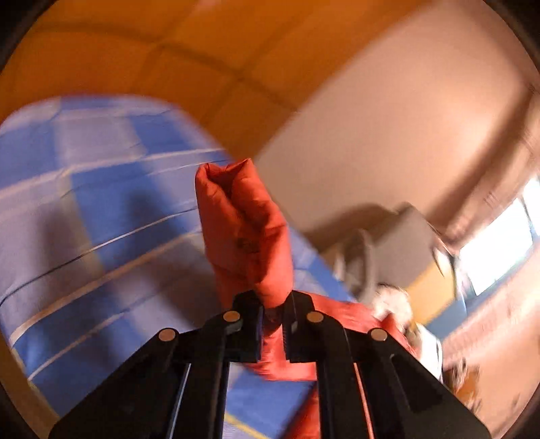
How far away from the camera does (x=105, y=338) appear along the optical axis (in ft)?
0.485

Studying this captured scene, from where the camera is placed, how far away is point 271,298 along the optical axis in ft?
0.305

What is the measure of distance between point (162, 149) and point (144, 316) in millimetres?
338

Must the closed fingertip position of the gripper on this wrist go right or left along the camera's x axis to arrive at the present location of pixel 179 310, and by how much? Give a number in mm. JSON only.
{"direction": "left", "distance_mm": 111}

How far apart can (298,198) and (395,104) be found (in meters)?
0.927

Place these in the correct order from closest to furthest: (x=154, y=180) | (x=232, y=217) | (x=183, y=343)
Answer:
(x=183, y=343) → (x=232, y=217) → (x=154, y=180)

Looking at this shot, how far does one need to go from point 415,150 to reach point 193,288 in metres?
1.345

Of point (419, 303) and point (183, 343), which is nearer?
point (183, 343)

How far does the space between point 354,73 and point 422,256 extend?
1.169m

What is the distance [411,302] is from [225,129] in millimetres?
1437

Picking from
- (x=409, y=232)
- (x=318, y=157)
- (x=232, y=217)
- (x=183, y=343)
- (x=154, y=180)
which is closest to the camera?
(x=183, y=343)

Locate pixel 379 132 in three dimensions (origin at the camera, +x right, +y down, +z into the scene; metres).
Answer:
(0.676, -0.579, 1.035)

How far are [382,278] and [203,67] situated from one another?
4.151 feet

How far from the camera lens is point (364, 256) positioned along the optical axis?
93.4 centimetres

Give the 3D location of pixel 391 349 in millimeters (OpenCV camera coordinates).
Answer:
(44, 43, 56)

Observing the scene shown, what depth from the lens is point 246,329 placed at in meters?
0.076

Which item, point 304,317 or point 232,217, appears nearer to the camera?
point 304,317

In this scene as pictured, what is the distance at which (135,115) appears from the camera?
38.9 centimetres

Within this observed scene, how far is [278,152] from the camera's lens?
1352mm

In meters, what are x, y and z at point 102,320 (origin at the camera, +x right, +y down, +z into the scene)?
(-0.181, 0.101, 0.156)

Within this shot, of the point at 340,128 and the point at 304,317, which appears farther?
the point at 340,128

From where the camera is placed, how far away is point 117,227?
23.5 cm

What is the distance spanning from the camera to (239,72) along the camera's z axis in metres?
0.630

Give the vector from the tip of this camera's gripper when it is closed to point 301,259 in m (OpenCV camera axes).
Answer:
(0.074, 0.032, 0.315)

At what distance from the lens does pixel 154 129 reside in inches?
16.11

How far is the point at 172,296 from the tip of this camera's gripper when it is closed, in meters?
0.170

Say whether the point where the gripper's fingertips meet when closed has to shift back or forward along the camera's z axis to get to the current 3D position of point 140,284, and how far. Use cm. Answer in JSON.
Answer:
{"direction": "forward", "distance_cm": 8.6}
